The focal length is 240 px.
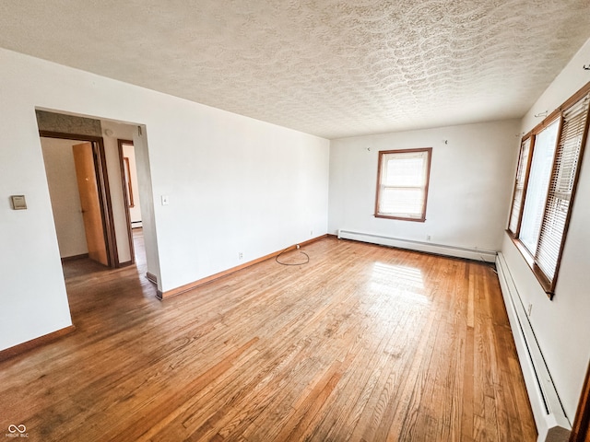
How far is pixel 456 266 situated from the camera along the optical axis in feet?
13.5

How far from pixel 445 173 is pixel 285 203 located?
10.2 feet

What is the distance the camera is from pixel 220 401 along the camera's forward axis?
1.60m

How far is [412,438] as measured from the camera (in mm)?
1378

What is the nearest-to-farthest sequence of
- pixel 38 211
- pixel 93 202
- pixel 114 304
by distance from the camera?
pixel 38 211, pixel 114 304, pixel 93 202

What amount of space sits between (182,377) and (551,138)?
4.12m

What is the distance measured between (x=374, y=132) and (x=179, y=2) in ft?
14.1

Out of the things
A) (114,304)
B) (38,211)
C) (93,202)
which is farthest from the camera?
(93,202)

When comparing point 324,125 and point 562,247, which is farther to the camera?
point 324,125

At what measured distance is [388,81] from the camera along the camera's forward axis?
2.35 m

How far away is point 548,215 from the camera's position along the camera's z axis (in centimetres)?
209

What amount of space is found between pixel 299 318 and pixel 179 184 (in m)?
2.17

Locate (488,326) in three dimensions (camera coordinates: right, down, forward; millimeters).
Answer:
(1984, 1084, 2432)

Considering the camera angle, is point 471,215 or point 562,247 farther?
point 471,215

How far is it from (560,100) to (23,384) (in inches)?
194

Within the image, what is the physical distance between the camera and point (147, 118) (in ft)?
8.54

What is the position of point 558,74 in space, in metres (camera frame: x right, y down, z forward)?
(2.42, -1.35, 2.18)

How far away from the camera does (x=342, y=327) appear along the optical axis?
2424mm

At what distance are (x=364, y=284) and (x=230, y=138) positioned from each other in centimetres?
290

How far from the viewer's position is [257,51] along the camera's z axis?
179 centimetres

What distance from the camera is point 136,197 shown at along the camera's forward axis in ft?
24.6

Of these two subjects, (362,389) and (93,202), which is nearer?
(362,389)

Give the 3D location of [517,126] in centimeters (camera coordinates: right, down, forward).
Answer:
(357, -152, 380)
